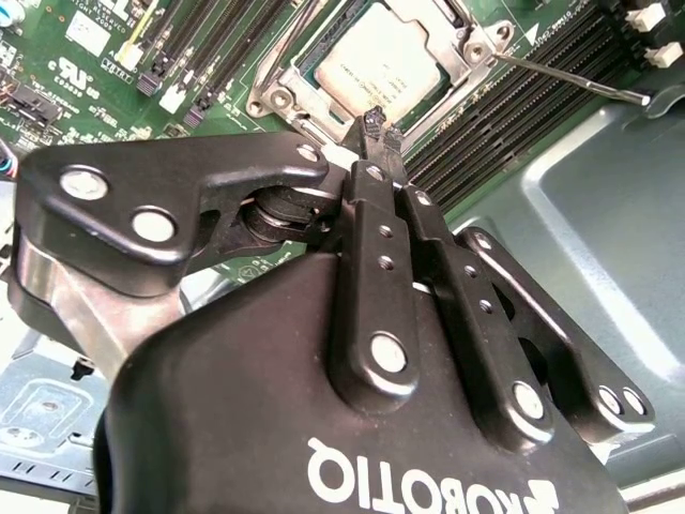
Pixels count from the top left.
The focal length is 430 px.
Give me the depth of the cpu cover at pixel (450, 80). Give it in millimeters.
The camera is 179 millimetres from the cpu cover at pixel (450, 80).
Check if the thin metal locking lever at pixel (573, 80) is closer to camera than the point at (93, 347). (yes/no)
no
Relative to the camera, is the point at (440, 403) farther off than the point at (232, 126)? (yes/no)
no
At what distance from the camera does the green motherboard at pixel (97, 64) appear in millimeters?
170 millimetres, roughly.
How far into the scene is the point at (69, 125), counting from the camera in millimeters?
Around 186 millimetres.
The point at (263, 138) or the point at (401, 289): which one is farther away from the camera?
Farther: the point at (263, 138)
